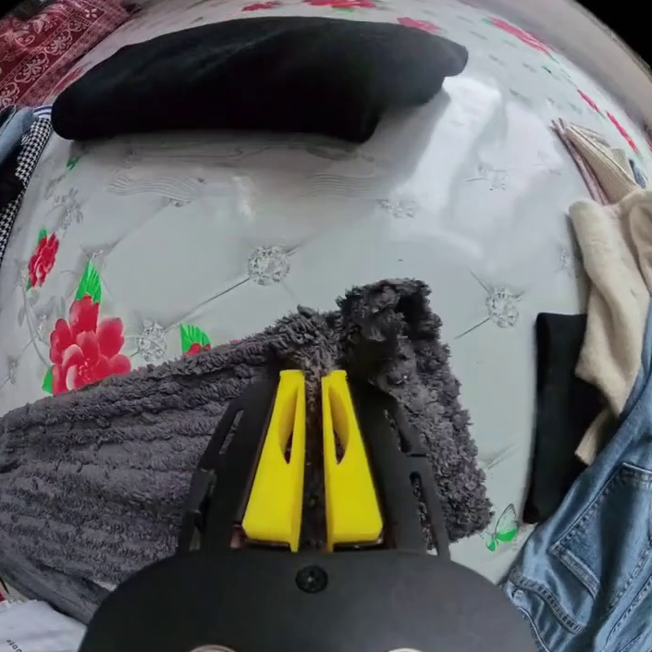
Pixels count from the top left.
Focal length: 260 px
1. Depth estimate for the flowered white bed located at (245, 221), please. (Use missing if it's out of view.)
8.0 inches
